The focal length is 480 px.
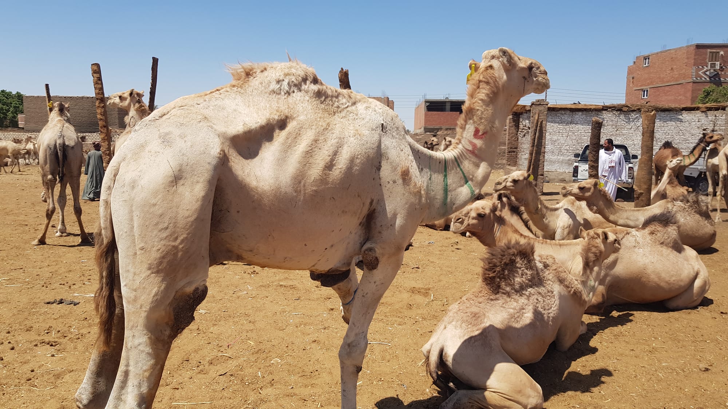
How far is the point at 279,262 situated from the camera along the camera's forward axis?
8.71 ft

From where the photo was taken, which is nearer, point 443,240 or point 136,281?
point 136,281

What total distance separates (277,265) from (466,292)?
15.3ft

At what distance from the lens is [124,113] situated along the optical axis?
28578 mm

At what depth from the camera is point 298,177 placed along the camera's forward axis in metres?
2.43

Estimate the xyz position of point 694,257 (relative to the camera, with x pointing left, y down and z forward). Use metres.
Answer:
(-4.41, 0.71, 6.36)

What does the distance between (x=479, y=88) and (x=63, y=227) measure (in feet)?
30.4

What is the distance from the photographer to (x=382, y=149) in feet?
9.26

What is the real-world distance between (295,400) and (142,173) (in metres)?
2.41

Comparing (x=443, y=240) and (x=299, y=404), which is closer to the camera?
(x=299, y=404)

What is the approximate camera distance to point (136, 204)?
6.97 ft

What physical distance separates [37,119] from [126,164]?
33912 mm

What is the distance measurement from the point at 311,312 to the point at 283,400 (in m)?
2.03

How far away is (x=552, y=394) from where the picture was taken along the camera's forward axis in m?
4.12

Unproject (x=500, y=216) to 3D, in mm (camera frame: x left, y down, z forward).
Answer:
(-1815, 155, 6336)

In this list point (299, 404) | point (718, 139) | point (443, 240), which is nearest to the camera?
point (299, 404)

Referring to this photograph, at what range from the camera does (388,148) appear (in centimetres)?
286

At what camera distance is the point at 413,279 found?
731 cm

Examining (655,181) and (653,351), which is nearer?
(653,351)

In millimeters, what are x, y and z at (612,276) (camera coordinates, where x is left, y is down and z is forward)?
(-3102, 903, 5934)

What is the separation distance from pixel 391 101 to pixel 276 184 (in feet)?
117

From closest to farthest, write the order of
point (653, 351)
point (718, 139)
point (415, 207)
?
1. point (415, 207)
2. point (653, 351)
3. point (718, 139)

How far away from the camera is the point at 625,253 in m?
5.98
